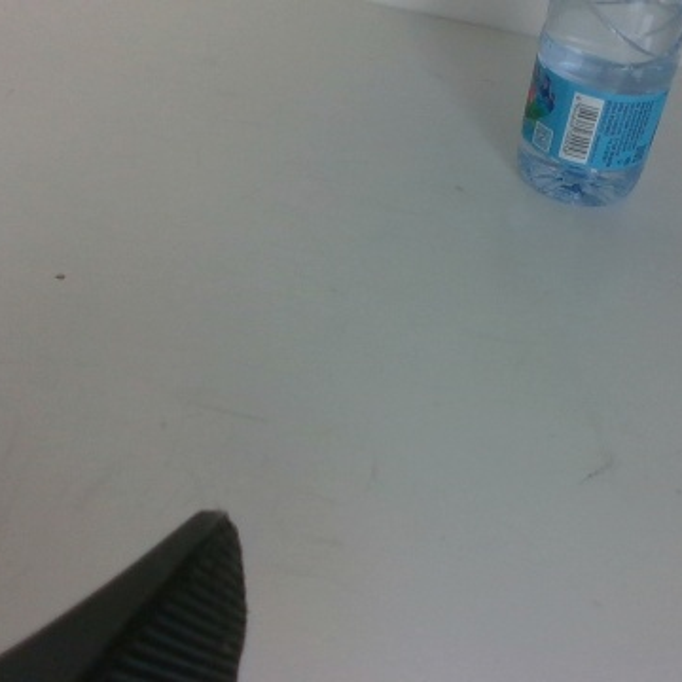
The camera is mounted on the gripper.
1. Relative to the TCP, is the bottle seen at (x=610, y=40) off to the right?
yes
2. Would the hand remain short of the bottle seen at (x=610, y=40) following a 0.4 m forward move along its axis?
no
